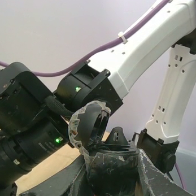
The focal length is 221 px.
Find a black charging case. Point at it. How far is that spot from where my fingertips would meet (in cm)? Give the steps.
Where the fingertips would meet: pixel (115, 154), depth ≈ 14.8 cm
Black charging case: pixel (109, 178), depth ≈ 9.5 cm
Forward = object depth − fingertip depth = 9.5 − 14.8 = -5.3 cm
Right of the fingertips ≈ 0.1 cm
Down from the fingertips ≈ 0.2 cm
Straight-line distance = √(forward² + right² + down²) = √((-5.3)² + 0.1² + 0.2²) = 5.3 cm
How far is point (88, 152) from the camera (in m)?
0.100
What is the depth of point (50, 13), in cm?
70.7
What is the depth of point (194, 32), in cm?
36.4
